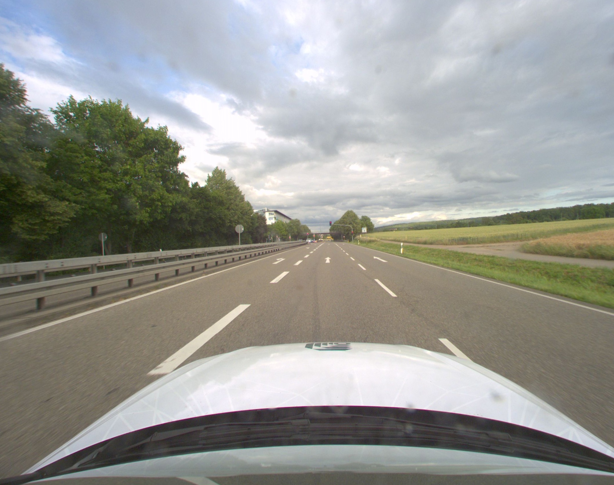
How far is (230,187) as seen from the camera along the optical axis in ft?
160

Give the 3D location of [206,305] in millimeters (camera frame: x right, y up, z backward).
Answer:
(-2276, -1429, -6540)

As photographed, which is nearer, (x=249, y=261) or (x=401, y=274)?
(x=401, y=274)

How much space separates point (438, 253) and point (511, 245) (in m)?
7.90

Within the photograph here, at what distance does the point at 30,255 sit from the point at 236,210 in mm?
29951

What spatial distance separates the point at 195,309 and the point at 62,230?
2010cm

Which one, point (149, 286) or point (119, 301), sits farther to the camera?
point (149, 286)

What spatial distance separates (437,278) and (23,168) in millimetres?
20747

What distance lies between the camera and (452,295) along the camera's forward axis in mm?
6796

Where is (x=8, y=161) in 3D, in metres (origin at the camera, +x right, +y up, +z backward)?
(-16.93, 4.58, -16.84)

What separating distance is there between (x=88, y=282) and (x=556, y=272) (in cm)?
1662

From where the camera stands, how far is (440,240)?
3507 cm

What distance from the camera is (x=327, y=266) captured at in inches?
579

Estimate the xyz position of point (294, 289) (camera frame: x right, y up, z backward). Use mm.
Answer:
(-345, -1362, -8164)

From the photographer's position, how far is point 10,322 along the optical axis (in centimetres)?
535

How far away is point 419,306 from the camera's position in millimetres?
5846

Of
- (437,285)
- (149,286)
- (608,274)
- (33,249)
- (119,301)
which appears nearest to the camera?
(119,301)

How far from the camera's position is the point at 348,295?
7144 mm

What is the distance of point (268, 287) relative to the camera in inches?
340

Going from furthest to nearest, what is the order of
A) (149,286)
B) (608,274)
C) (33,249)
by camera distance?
(33,249)
(608,274)
(149,286)

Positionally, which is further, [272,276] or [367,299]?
[272,276]

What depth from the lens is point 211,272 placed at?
43.0 ft

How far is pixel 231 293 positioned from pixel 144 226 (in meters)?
22.6
